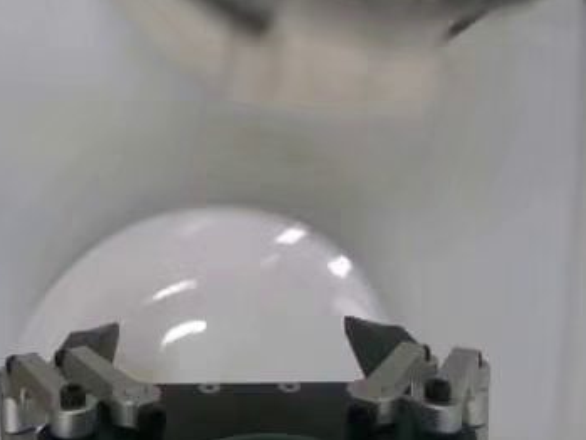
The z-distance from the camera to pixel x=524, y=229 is 21.1 inches.
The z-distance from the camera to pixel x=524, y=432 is 21.6 inches.
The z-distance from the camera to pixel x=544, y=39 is 21.2 inches.
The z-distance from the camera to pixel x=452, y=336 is 20.2 inches.
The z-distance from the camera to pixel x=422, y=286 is 19.7 inches.
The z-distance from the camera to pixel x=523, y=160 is 21.0 inches.
